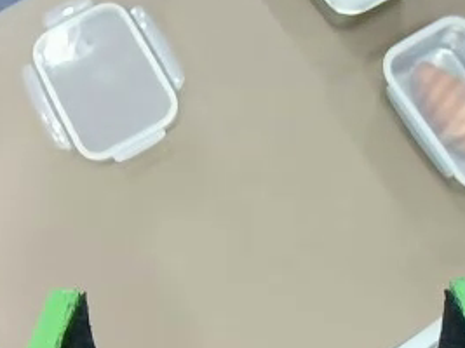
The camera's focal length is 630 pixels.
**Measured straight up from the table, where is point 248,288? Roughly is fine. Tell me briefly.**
Relative to the table, the height of point 248,288 is 0 cm.

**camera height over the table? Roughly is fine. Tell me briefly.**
The camera is 69 cm above the table.

